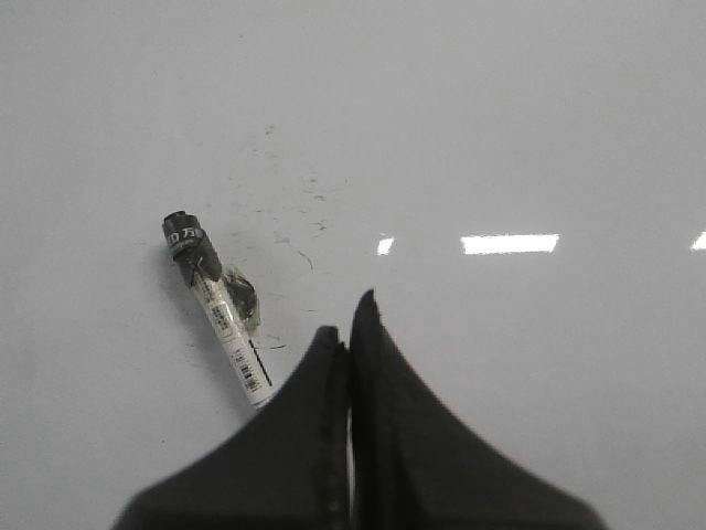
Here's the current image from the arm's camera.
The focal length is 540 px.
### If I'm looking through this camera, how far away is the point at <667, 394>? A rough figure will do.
The camera depth at the point at <667, 394> is 319 millimetres.

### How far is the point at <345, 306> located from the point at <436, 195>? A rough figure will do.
From the point at <345, 306> to the point at <436, 195> it is 85 millimetres.

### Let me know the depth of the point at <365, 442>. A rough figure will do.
The camera depth at the point at <365, 442> is 91 millimetres.

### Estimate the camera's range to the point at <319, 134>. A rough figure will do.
The point at <319, 134> has a depth from the camera of 324 millimetres.

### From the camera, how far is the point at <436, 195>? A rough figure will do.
The camera sees the point at <436, 195> at a depth of 324 millimetres.

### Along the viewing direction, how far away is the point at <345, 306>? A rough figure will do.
The point at <345, 306> appears at a camera distance of 318 millimetres.

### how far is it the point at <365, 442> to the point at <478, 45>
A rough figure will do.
A string stretched from the point at <365, 442> to the point at <478, 45> would measure 294 millimetres.

